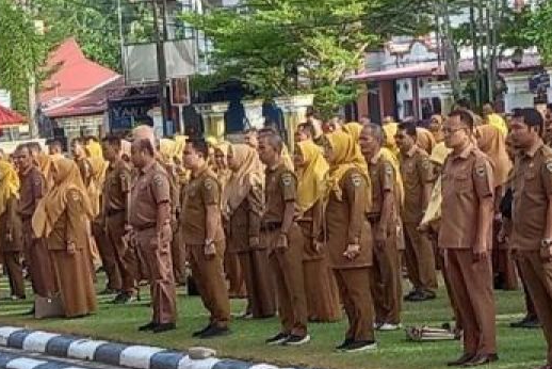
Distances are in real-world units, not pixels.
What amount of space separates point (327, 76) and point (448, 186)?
37261mm

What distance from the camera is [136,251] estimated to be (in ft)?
60.1

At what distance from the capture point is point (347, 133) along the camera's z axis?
15892 millimetres

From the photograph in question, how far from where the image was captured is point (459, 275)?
12.9m

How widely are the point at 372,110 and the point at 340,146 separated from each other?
2023 inches

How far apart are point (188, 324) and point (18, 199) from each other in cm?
455

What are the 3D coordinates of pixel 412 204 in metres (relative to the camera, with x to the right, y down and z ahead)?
(1.48, 0.21, 18.44)

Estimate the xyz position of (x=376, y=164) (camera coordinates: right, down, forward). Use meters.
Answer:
(0.93, -0.18, 15.67)

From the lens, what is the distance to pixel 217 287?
1658 cm

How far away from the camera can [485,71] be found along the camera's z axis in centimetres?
4236

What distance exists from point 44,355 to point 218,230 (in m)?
2.29

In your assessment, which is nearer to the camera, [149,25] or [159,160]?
[159,160]

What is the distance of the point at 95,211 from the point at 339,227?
29.0 feet

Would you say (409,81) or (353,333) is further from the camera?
(409,81)

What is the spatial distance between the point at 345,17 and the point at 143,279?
2716 centimetres

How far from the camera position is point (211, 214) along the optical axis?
16.8m

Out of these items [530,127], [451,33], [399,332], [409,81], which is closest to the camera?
[530,127]

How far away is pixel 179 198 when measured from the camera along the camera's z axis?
1978 cm

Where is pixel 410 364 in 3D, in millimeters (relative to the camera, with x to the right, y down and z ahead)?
(1044, 1391, 13173)

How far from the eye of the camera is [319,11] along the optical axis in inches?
1918

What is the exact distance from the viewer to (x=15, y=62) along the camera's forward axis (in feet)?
146

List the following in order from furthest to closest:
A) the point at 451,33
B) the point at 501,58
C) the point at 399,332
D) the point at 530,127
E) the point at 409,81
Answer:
the point at 409,81, the point at 501,58, the point at 451,33, the point at 399,332, the point at 530,127

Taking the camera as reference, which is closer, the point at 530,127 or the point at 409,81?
the point at 530,127
